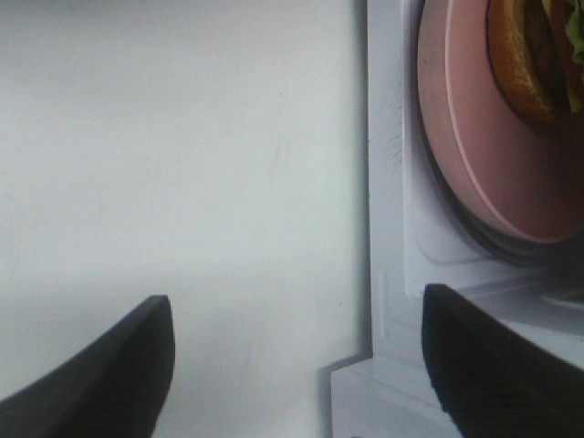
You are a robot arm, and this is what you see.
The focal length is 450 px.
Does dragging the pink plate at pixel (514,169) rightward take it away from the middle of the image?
yes
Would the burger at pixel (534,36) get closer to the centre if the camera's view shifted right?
yes
